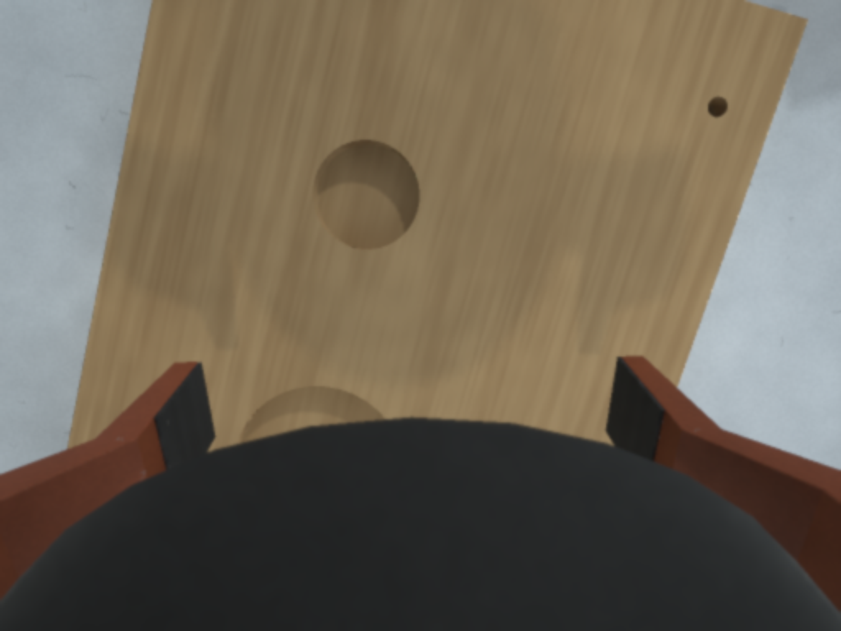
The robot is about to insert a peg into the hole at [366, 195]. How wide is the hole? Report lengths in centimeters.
3cm
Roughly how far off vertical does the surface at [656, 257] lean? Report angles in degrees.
90 degrees
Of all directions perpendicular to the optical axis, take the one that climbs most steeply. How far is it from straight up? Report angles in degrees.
82 degrees
